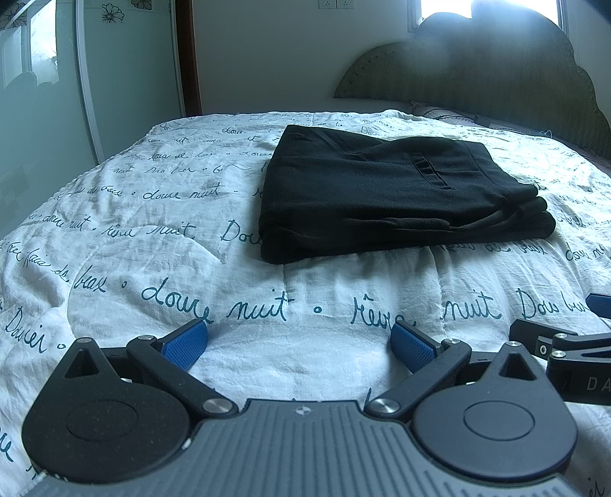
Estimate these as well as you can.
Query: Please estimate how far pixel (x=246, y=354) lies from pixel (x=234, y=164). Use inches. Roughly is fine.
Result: 10 in
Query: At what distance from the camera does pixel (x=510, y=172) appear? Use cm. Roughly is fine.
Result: 31 cm
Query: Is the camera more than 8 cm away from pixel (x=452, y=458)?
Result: no
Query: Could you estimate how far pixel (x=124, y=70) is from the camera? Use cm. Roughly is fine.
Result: 88 cm
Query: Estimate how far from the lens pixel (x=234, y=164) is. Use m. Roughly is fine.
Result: 0.31 m
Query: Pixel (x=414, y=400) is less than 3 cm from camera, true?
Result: no
